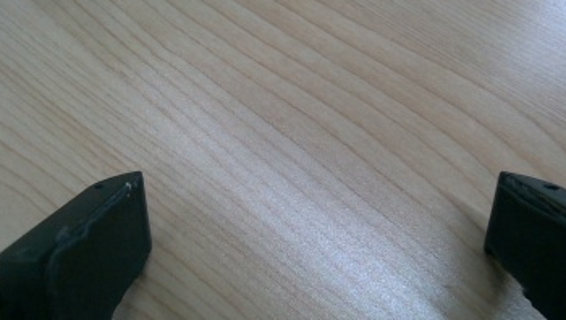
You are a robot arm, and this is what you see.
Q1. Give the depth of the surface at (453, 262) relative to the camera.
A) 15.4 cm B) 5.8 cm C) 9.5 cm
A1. C

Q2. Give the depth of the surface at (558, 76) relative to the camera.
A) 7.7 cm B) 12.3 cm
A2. B

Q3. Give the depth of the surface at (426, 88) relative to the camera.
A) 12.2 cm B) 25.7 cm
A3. A

